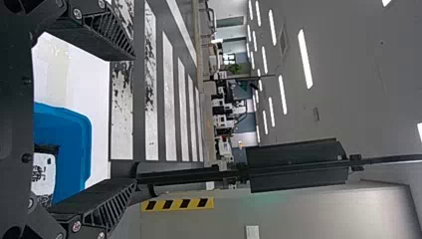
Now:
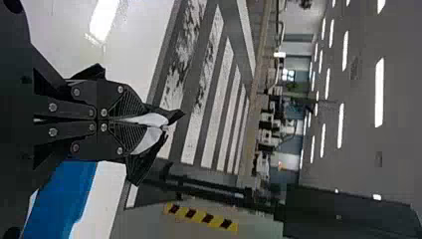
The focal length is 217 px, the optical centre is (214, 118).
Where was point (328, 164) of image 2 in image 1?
[281, 131]
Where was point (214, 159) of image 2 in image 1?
[178, 152]
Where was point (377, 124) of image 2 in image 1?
[309, 86]
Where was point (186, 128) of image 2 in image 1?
[143, 127]
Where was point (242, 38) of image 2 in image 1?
[177, 30]
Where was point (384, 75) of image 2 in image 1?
[306, 43]
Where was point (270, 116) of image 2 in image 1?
[221, 100]
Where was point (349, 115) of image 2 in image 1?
[287, 83]
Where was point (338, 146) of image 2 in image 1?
[285, 113]
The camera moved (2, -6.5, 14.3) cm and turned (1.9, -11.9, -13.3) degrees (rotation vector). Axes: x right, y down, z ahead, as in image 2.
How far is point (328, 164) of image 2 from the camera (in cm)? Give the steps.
Same point in image 1: (281, 131)
Lens distortion: small
With the camera's turn undone = (281, 131) rotated by (-1.9, 11.9, 13.3) degrees = (328, 162)
Parallax in y = 162 - 164 = -2 px, too small to triangulate
Estimated depth ≈ 689.5 cm
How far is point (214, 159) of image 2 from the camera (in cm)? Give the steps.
Same point in image 1: (178, 152)
Lens distortion: small
With the camera's turn undone = (178, 152) rotated by (-1.9, 11.9, 13.3) degrees = (215, 155)
Parallax in y = 155 - 159 = -4 px, too small to triangulate
Estimated depth ≈ 390.8 cm
